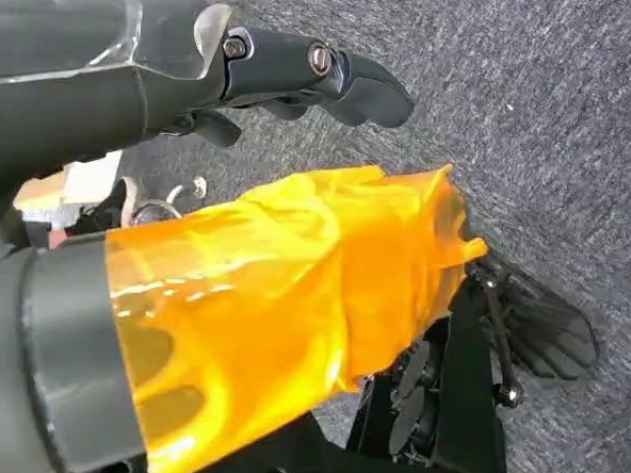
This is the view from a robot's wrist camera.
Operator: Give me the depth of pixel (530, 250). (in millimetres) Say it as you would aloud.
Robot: Three hundred thirty-three millimetres
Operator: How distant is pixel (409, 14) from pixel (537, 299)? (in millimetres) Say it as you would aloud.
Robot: Two hundred thirty-two millimetres
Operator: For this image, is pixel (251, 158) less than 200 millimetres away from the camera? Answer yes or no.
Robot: No
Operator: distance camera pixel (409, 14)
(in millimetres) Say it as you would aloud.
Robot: Three hundred fifty-one millimetres
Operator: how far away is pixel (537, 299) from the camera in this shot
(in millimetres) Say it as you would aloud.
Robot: Three hundred twenty-three millimetres
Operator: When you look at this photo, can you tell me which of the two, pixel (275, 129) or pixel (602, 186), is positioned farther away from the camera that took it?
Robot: Pixel (275, 129)
